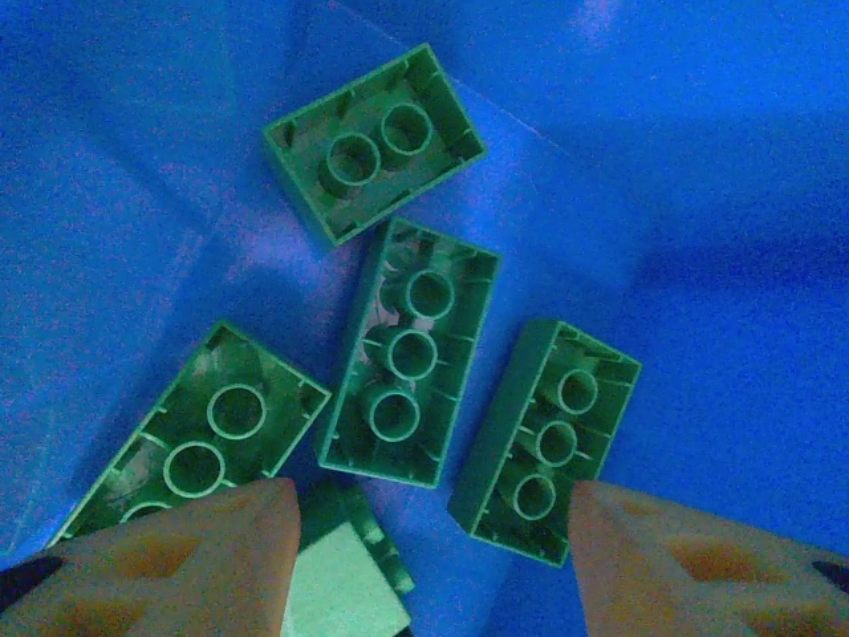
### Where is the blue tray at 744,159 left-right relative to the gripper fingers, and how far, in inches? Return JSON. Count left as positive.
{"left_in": -3}

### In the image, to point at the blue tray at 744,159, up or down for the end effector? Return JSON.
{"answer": "up"}

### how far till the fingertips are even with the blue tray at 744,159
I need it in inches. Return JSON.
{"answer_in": 3}

